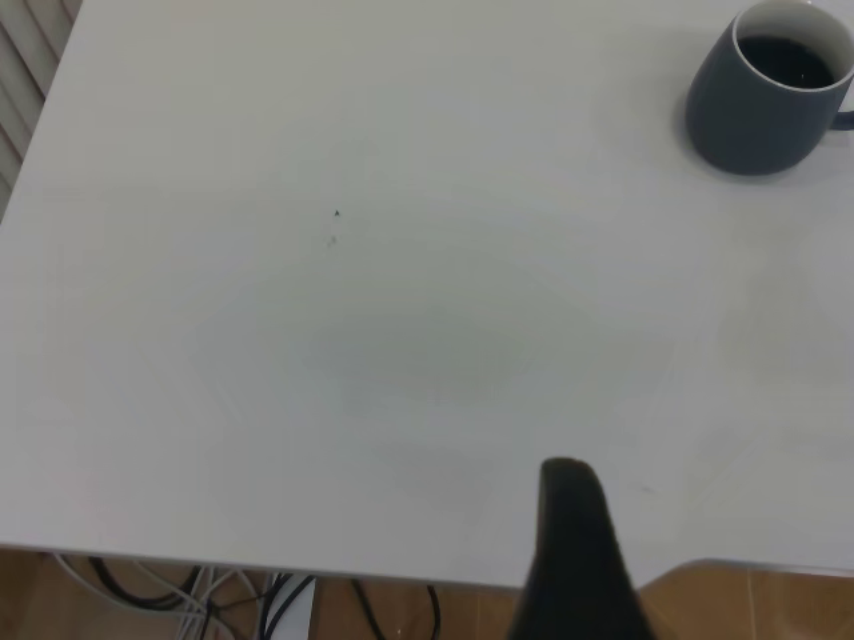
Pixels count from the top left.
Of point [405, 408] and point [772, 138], point [405, 408] is lower.
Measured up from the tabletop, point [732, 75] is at 6.7 cm.
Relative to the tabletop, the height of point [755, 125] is 4.8 cm.
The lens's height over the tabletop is 46.4 cm.
